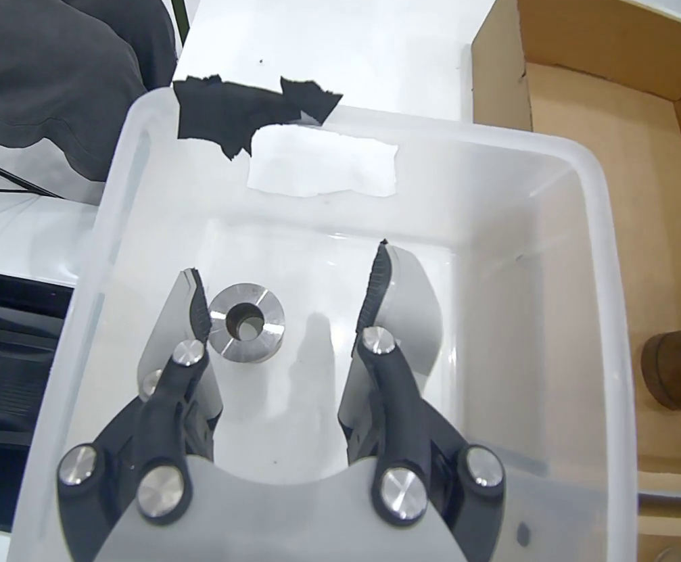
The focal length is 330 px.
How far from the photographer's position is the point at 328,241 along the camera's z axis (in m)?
0.221

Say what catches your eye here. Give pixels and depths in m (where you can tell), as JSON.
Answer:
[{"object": "clear plastic bin", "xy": [591, 278]}, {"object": "white label", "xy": [321, 161], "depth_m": 0.155}, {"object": "silver metal ring", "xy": [246, 323]}]

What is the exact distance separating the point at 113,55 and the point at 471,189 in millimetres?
514

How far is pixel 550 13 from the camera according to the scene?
245 mm

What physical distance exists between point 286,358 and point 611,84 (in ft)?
1.219

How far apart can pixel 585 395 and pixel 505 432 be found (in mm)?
52

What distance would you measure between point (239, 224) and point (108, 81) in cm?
39.1

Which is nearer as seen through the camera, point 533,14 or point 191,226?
point 191,226

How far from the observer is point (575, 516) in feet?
0.398

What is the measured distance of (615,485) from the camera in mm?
111

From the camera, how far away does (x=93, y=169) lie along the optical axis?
0.457 metres

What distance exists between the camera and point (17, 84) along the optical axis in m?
0.312

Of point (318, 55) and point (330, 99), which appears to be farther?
point (318, 55)

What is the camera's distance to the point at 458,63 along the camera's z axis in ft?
0.919

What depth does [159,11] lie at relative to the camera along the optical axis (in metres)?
0.435

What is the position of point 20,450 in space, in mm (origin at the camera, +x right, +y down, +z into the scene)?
(-479, 258, 409)

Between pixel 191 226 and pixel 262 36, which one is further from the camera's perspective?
pixel 262 36

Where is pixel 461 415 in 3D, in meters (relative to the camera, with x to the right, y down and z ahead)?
(0.071, 0.081, 0.203)
